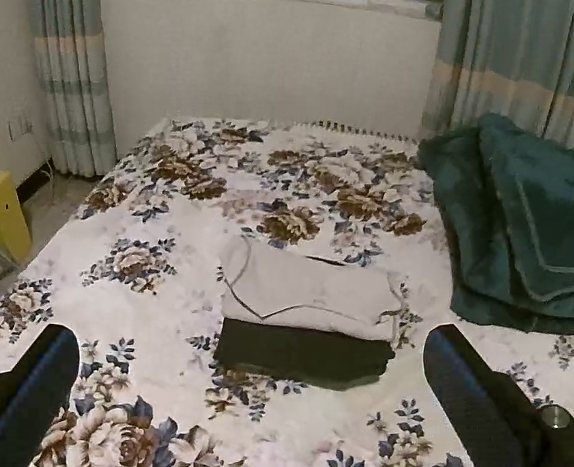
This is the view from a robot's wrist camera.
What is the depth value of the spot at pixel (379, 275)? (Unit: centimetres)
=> Around 76.0cm.
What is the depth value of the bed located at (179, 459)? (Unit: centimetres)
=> Around 58.7cm.
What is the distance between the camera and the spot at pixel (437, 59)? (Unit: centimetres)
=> Around 144.8cm.
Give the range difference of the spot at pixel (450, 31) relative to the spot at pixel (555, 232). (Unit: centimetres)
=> Around 60.1cm.
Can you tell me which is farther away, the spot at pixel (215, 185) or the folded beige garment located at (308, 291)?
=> The spot at pixel (215, 185).
